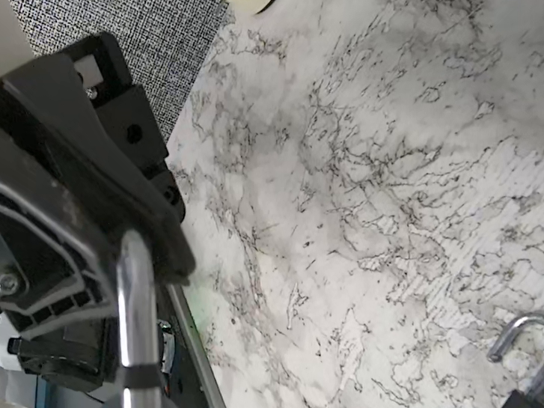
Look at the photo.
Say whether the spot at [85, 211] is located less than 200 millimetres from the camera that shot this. yes
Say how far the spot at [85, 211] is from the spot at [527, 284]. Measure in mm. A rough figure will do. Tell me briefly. Close to 215 millimetres.
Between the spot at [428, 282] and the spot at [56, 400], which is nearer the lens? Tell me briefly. That would be the spot at [428, 282].
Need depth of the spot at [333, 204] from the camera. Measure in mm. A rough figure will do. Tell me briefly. About 366 millimetres.
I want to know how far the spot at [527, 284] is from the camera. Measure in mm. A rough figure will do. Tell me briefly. 251 millimetres from the camera.
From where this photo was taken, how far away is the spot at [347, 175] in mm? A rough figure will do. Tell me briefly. It's roughly 363 millimetres from the lens.
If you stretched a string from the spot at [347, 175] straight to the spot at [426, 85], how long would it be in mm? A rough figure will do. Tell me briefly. Around 69 millimetres, point to point.
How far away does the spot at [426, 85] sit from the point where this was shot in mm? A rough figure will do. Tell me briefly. 333 millimetres or so.
